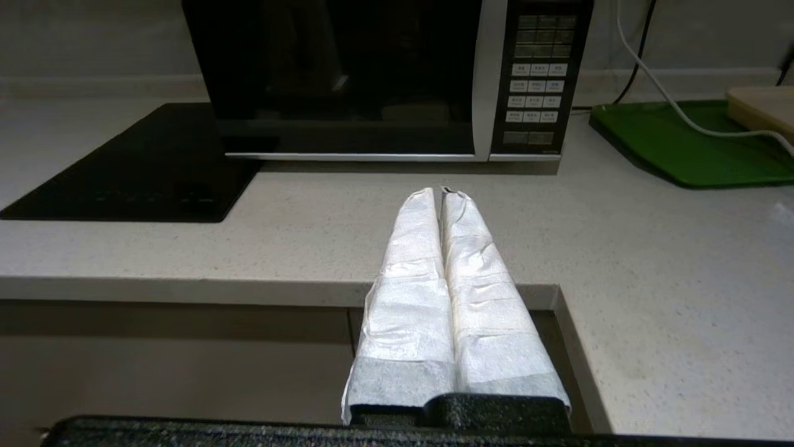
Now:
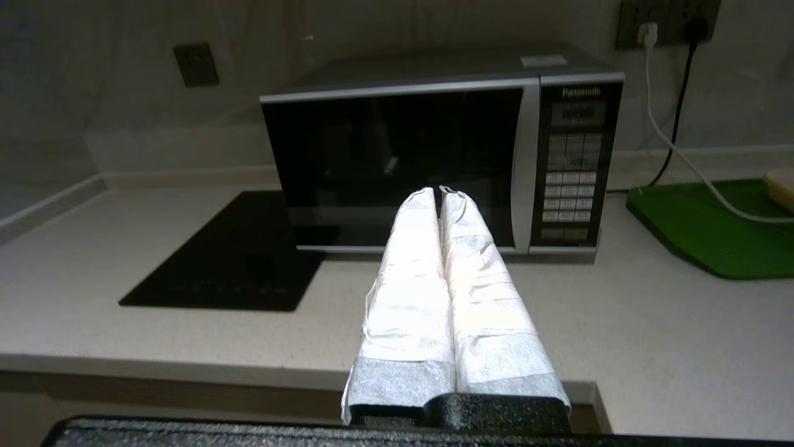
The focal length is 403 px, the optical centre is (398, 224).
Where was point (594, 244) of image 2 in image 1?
[558, 153]
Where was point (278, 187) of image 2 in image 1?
[205, 100]
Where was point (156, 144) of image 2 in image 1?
[51, 43]
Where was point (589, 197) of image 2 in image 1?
[557, 97]
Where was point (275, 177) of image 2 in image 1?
[201, 88]
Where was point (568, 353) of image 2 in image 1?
[530, 258]
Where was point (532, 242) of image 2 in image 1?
[493, 150]
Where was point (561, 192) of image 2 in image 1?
[527, 88]
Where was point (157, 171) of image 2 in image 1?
[58, 79]
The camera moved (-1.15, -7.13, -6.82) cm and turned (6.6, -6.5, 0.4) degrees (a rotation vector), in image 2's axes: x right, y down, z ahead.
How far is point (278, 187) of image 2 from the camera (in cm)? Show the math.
Same point in image 1: (205, 100)
Lens distortion: small
Corrected for the turn = (205, 100) rotated by (-6.6, 6.5, -0.4) degrees = (262, 155)
Shift in y = 155 − 187 = -32 px
Pixels from centre = 155 − 224 = -69 px
Depth = (focal length × move down − pixels from centre × move ahead) ÷ shift = (403 × (-7.13) − (-69) × (-6.82)) ÷ (-32) = (-2873.39 − 470.58) ÷ (-32) = -3343.97 ÷ (-32) = 104.5 cm
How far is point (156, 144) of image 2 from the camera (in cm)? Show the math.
Same point in image 1: (51, 43)
Lens distortion: small
Corrected for the turn = (51, 43) rotated by (-6.6, 6.5, -0.4) degrees = (135, 110)
Shift in y = 110 − 144 = -34 px
Pixels from centre = 110 − 224 = -114 px
Depth = (focal length × move down − pixels from centre × move ahead) ÷ shift = (403 × (-7.13) − (-114) × (-6.82)) ÷ (-34) = (-2873.39 − 777.48) ÷ (-34) = -3650.87 ÷ (-34) = 107.4 cm
